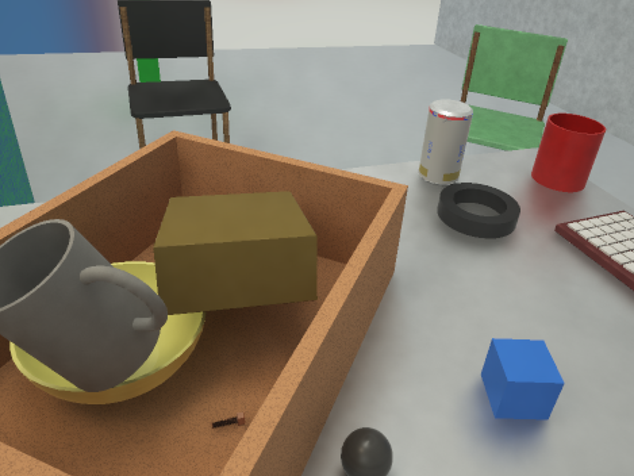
- lens-to-block at (521,379) distance: 0.429 meters
- camera-to-mug at (567,152) distance: 0.769 meters
- relative depth the surface at (268,390) wrt the surface at (299,395): 0.131 meters
- camera-to-surface at (573,215) distance: 0.745 meters
- depth reading for the box at (234,253): 0.411 meters
- closer: the surface at (95,344) or the surface at (289,318): The surface at (95,344)
